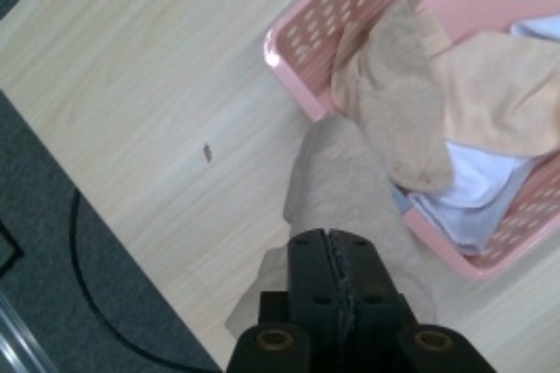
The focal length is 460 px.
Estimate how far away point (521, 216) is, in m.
0.32
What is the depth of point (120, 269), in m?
1.06
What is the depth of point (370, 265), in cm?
9.8
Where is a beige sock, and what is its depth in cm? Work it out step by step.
Location: (514, 80)
Opposite edges: (497, 151), (515, 39)
Size in pixels = sqrt((515 - 497)^2 + (151 - 39)^2) = 113 px
Physical size ≈ 7.8 cm
Distance = focal length * physical size / size in pixels = 460 * 7.8 / 113 = 31.8 cm
